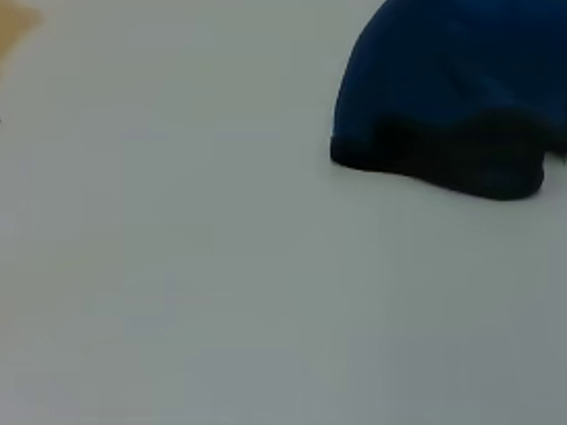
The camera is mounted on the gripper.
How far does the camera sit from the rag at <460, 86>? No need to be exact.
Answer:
Looks like 60 cm.
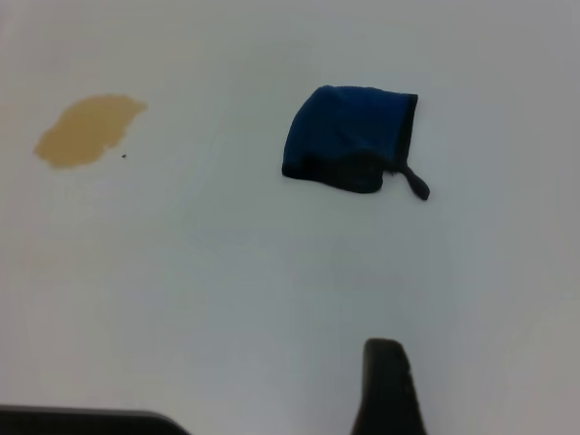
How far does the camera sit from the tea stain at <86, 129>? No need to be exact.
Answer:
Looks like 61 cm.
